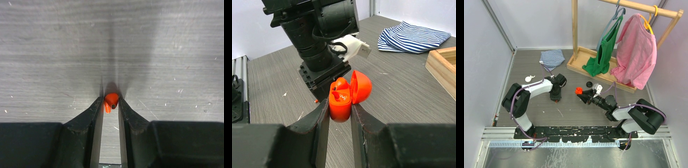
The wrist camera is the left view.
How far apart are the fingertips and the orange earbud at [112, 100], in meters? 0.009
